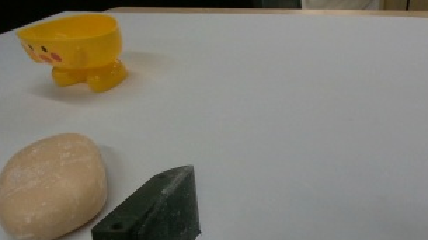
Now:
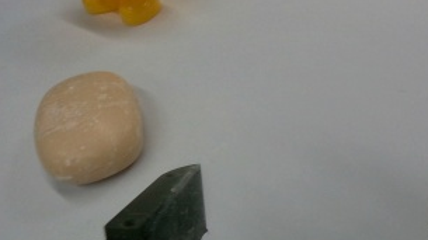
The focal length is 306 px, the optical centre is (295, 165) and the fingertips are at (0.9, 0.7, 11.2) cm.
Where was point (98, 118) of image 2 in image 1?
[61, 174]
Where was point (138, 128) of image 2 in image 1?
[101, 180]
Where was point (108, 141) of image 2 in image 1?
[70, 194]
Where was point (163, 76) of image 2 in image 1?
[128, 132]
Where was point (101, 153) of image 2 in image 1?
[63, 207]
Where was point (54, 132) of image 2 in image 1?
[15, 193]
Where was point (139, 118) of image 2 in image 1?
[102, 171]
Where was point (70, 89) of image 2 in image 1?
[34, 151]
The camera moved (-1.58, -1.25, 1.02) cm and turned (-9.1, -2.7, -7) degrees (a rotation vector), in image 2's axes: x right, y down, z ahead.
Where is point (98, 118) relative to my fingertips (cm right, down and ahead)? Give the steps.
Match in image 1: (61, 174)
Lens distortion: small
Without the rotation = (61, 174) rotated by (9.1, 2.7, 7) degrees = (83, 98)
Disparity in y = 98 − 118 = -20 px
Pixels from centre = 98 − 165 = -67 px
Depth = (focal length × move down − pixels from centre × move ahead) ÷ disparity = (306 × (-1.25) − (-67) × 1.02) ÷ (-20) = (-382.5 − (-68.34)) ÷ (-20) = -314.16 ÷ (-20) = 15.7 cm
Right of the camera = (x − centre x) × depth ÷ focal length = (98 − 295) × 15.7 ÷ 306 = -10.1 cm
Down from the camera = (y − centre y) × depth ÷ focal length = (118 − 165) × 15.7 ÷ 306 = -2.4 cm
Offset = (right, down, depth) − fingertips = (-10.1, -2.4, 15.7) − (0.9, 0.7, 11.2) = (-11.0, -3.1, 4.5) cm
Between the fingers? no
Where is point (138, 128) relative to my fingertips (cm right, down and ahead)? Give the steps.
Match in image 1: (101, 180)
Lens distortion: small
Without the rotation = (101, 180) rotated by (9.1, 2.7, 7) degrees = (121, 109)
Disparity in y = 109 − 128 = -19 px
Pixels from centre = 109 − 165 = -56 px
Depth = (focal length × move down − pixels from centre × move ahead) ÷ disparity = (306 × (-1.25) − (-56) × 1.02) ÷ (-19) = (-382.5 − (-57.12)) ÷ (-19) = -325.38 ÷ (-19) = 17.1 cm
Right of the camera = (x − centre x) × depth ÷ focal length = (138 − 295) × 17.1 ÷ 306 = -8.8 cm
Down from the camera = (y − centre y) × depth ÷ focal length = (128 − 165) × 17.1 ÷ 306 = -2.1 cm
Offset = (right, down, depth) − fingertips = (-8.8, -2.1, 17.1) − (0.9, 0.7, 11.2) = (-9.7, -2.8, 5.9) cm
Between the fingers? no
